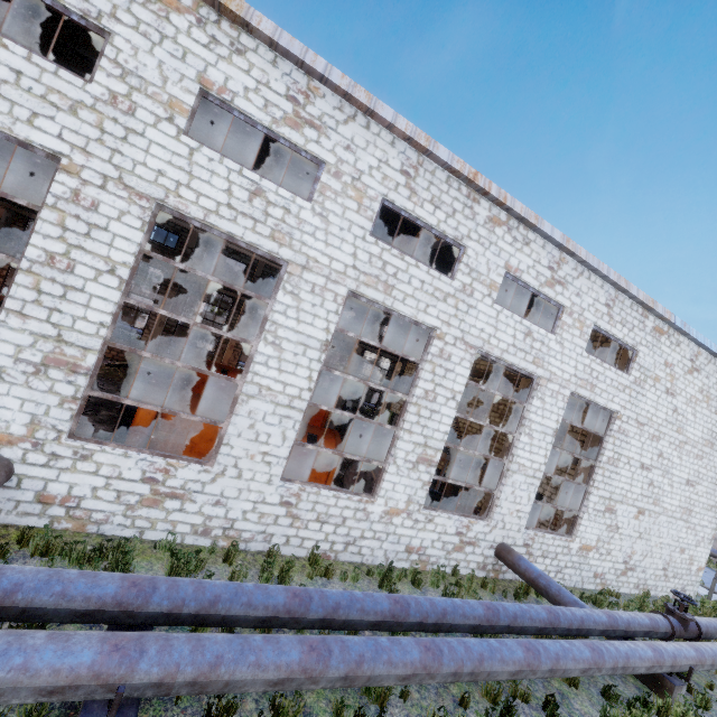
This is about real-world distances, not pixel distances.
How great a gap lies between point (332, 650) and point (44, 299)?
7820 mm

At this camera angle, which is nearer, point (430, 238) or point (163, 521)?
point (163, 521)

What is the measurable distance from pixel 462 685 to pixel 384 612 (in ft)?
8.07

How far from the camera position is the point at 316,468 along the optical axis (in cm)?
1234

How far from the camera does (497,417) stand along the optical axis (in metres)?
19.8

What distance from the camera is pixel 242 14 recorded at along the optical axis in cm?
727

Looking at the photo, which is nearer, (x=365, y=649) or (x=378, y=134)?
(x=365, y=649)

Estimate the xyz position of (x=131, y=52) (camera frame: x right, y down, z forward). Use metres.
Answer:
(-4.35, -5.87, 6.87)

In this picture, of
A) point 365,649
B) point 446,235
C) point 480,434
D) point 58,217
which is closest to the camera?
point 365,649

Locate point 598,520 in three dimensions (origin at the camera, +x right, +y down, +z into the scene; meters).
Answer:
(9.43, 6.35, 14.06)

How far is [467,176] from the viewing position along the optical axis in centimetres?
970

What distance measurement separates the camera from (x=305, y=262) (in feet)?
28.1

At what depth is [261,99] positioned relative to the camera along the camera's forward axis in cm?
783

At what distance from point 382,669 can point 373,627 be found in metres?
1.14

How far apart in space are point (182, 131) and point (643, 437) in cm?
1861

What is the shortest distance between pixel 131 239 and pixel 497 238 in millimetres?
9461

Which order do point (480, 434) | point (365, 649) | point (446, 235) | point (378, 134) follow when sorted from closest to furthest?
point (365, 649) < point (378, 134) < point (446, 235) < point (480, 434)

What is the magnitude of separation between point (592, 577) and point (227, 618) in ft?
49.9

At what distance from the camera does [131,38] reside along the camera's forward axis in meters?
6.85

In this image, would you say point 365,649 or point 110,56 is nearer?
point 365,649

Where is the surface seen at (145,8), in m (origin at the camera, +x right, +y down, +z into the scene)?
(-4.10, -6.72, 6.88)

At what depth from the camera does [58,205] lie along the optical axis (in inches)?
264

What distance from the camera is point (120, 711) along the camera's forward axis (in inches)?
161
